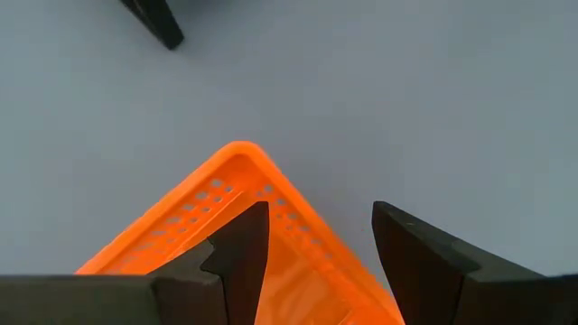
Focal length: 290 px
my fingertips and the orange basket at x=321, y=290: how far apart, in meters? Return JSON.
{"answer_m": 0.058}

